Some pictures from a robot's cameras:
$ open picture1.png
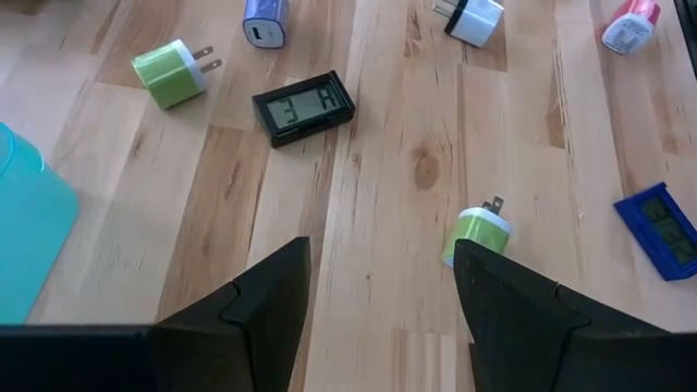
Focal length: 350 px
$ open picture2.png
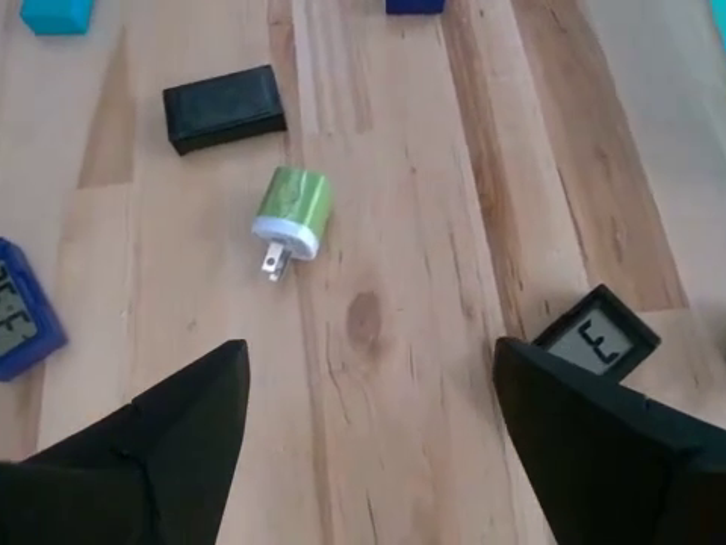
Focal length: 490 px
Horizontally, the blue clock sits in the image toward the left.
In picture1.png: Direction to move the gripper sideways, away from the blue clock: left.
